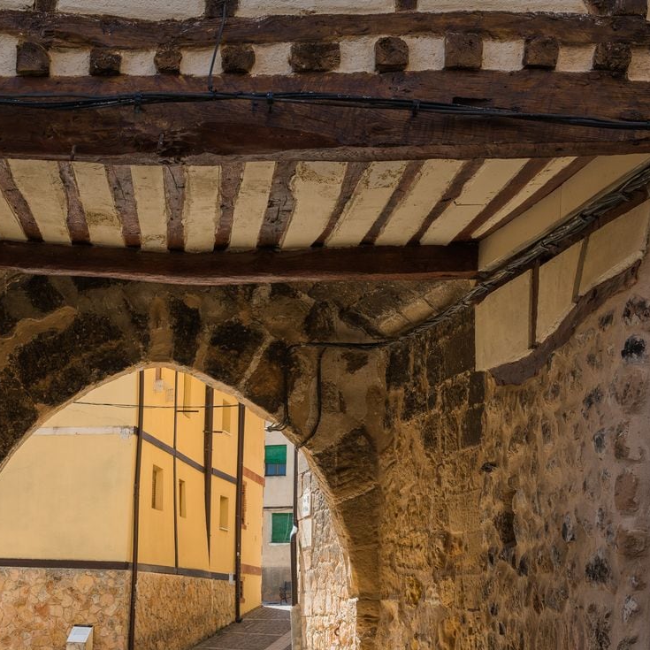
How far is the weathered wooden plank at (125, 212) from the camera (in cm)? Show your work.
Endpoints: (117, 165), (133, 248)
Real span ≈ 32.1 cm
Span in pixels = √((133 − 117)² + (248 − 165)²) = 85 px
Focal length ≈ 1200 px
Depth = focal length × real span / span in pixels = 1200 × 32.1 / 85 = 453.2 cm
